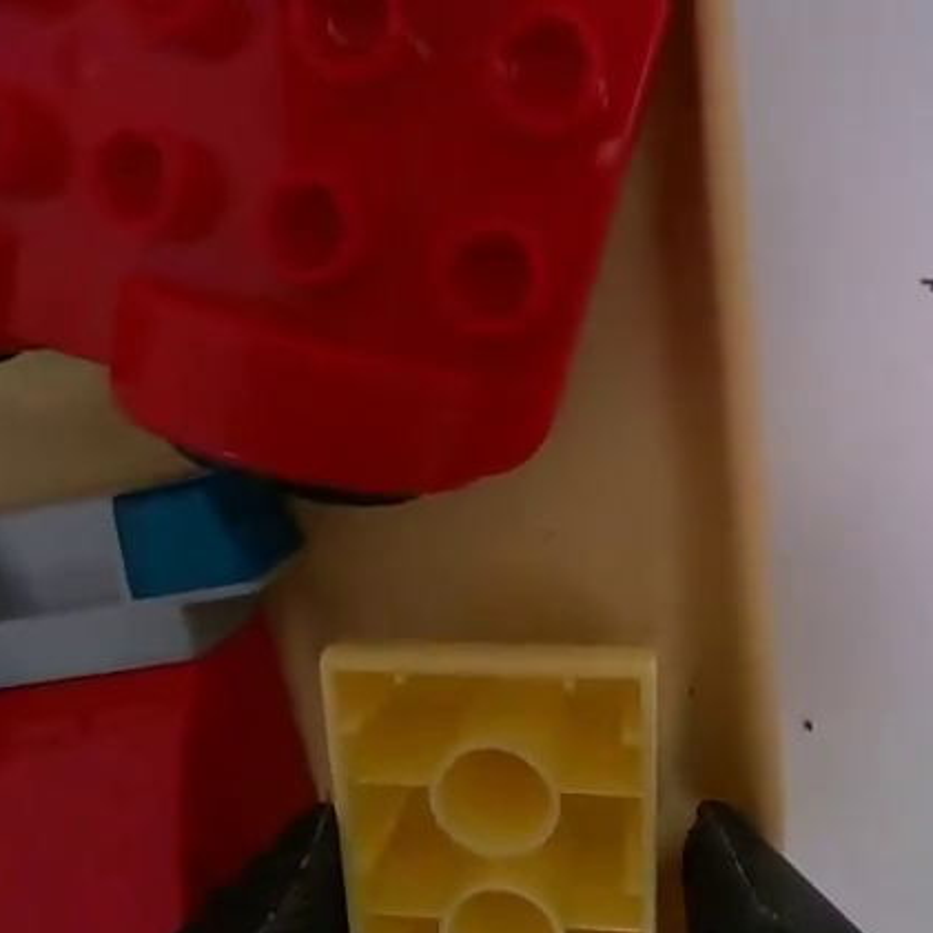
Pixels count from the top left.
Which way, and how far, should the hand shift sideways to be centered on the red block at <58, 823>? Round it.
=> 2 inches left
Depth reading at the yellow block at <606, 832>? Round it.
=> Approx. 3 inches
